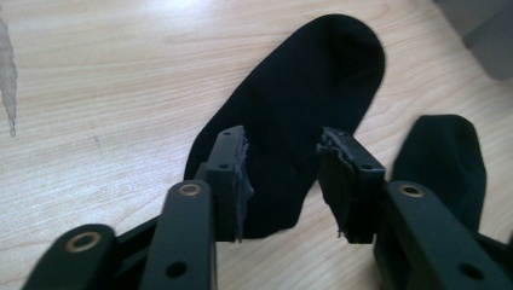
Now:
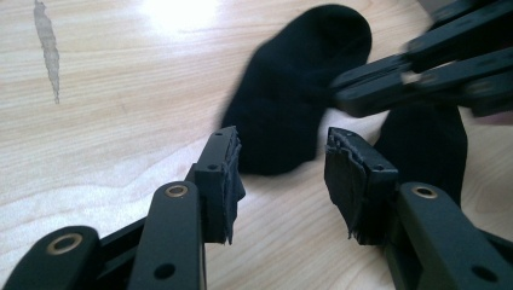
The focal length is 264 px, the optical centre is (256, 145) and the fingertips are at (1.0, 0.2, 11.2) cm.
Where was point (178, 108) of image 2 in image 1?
[163, 140]
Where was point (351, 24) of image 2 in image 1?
[363, 46]
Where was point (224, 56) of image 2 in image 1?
[220, 73]
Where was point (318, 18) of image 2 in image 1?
[327, 30]
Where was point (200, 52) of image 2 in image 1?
[191, 68]
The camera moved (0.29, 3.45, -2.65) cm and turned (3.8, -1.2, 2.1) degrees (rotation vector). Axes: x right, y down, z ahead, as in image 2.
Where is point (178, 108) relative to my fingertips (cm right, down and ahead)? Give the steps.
Match in image 1: (163, 140)
Lens distortion: small
Without the rotation = (163, 140) rotated by (-3.8, 1.2, -2.1) degrees = (169, 161)
Parallax in y = 161 - 108 = 53 px
Pixels from centre = 161 - 145 = 16 px
Depth = (focal length * move down - pixels from centre * move ahead) / parallax = (264 * 3.45 - 16 * (-2.65)) / 53 = (910.8 - (-42.4)) / 53 = 953.2 / 53 = 18.0 cm
Right of the camera = (x - centre x) * depth / focal length = (178 - 256) * 18.0 / 264 = -5.3 cm
Down from the camera = (y - centre y) * depth / focal length = (108 - 145) * 18.0 / 264 = -2.5 cm
Offset = (right, down, depth) - fingertips = (-5.3, -2.5, 18.0) - (1.0, 0.2, 11.2) = (-6.3, -2.7, 6.8) cm
Is that point where the fingertips would close? no
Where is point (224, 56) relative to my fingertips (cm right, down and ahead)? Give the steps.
Match in image 1: (220, 73)
Lens distortion: small
Without the rotation = (220, 73) rotated by (-3.8, 1.2, -2.1) degrees = (224, 93)
Parallax in y = 93 - 56 = 37 px
Pixels from centre = 93 - 145 = -52 px
Depth = (focal length * move down - pixels from centre * move ahead) / parallax = (264 * 3.45 - (-52) * (-2.65)) / 37 = (910.8 - 137.8) / 37 = 773 / 37 = 20.9 cm
Right of the camera = (x - centre x) * depth / focal length = (224 - 256) * 20.9 / 264 = -2.5 cm
Down from the camera = (y - centre y) * depth / focal length = (56 - 145) * 20.9 / 264 = -7.0 cm
Offset = (right, down, depth) - fingertips = (-2.5, -7.0, 20.9) - (1.0, 0.2, 11.2) = (-3.5, -7.2, 9.7) cm
Is that point where the fingertips would close? no
